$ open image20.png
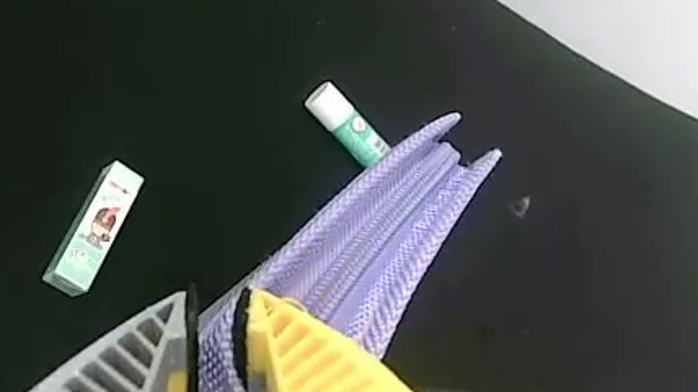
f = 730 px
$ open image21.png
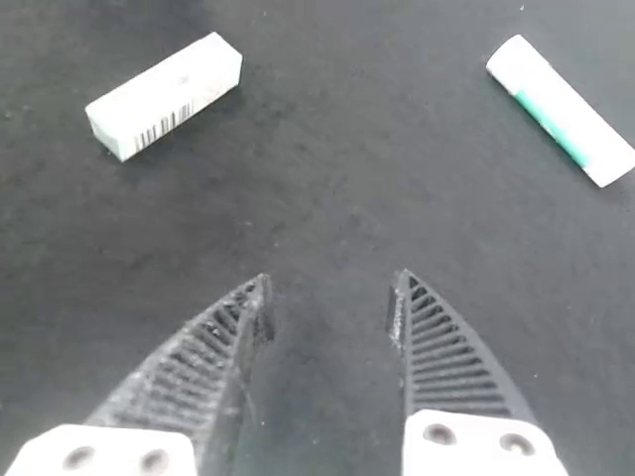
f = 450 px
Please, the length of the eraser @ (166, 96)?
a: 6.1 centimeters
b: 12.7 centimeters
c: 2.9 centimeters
a
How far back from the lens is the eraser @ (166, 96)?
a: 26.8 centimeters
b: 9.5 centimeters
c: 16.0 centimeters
c
